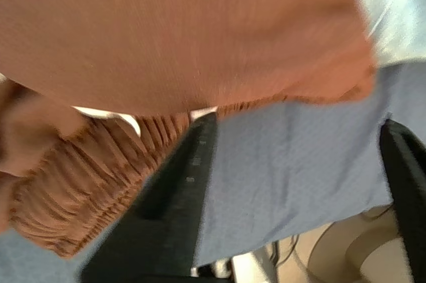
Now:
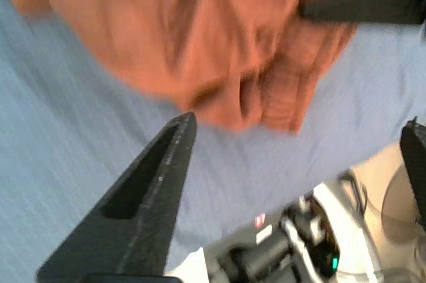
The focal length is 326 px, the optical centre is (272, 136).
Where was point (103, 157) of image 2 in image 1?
out of view
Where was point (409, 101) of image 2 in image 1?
[289, 214]
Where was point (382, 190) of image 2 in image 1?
[314, 236]
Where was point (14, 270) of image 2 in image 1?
out of view
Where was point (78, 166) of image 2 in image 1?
out of view
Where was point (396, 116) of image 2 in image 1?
[267, 228]
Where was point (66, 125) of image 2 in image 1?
out of view
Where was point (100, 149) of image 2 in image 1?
out of view
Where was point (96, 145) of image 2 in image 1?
out of view
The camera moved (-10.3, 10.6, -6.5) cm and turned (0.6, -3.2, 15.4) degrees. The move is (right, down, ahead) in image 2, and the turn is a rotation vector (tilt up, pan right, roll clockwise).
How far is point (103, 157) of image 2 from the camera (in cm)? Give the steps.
Match in image 1: out of view, so can't triangulate
Estimated depth ~ 21.3 cm
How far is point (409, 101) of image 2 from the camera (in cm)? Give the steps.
Match in image 1: (289, 214)
Lens distortion: small
With the camera's turn undone = (289, 214) rotated by (-0.6, 3.2, -15.4) degrees = (328, 208)
Parallax in y = 208 - 101 = 107 px
Pixels from centre = 208 - 136 = 72 px
Depth = (focal length * move down - pixels from centre * move ahead) / parallax = (326 * 10.6 - 72 * (-6.5)) / 107 = (3455.6 - (-468)) / 107 = 3923.6 / 107 = 36.7 cm
